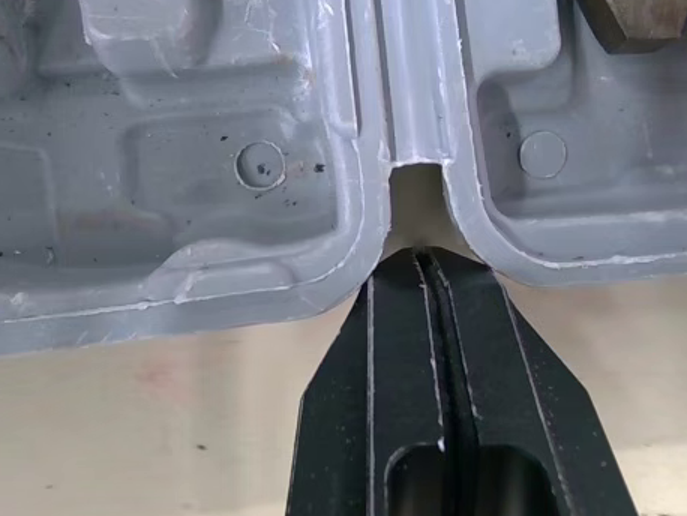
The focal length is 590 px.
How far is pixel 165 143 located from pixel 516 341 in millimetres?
63

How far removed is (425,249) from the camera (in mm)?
95

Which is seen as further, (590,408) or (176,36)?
(176,36)

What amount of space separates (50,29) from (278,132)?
38mm

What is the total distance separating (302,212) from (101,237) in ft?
0.108

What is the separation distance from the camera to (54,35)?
0.092 meters

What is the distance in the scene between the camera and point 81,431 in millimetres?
105

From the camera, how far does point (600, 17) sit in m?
0.092

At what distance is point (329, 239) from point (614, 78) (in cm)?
5.7

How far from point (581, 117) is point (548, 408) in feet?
0.180

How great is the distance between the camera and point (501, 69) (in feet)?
0.291

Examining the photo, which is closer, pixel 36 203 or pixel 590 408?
pixel 590 408

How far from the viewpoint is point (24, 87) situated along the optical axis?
3.66 inches

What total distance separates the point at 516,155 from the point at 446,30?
0.076ft

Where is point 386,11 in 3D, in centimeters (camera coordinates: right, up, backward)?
(0.6, 3.6, -8.5)

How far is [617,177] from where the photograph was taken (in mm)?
96

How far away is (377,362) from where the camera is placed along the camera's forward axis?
2.71 inches

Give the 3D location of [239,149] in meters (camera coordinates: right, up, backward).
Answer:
(-0.017, 0.018, -0.098)

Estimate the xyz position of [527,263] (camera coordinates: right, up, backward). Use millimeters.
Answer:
(27, -1, -86)

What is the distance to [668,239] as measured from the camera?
88mm

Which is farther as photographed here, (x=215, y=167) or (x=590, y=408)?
(x=215, y=167)
